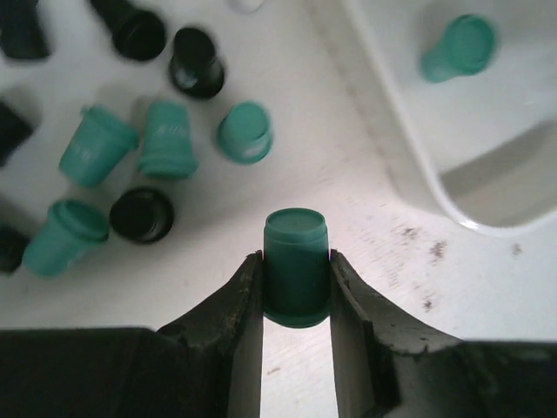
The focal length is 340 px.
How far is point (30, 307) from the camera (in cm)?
21.7
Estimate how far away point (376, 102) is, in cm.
20.3
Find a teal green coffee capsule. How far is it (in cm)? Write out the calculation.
Location: (296, 252)
Endpoints: (296, 208), (296, 327)
Apparent size = 327 − 208 = 119 px
Actual size ≈ 4.7 cm
Distance = focal length × actual size / apparent size = 340 × 4.7 / 119 = 13.4 cm
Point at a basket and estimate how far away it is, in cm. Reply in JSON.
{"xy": [513, 104], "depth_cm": 25.8}
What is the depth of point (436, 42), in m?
0.248
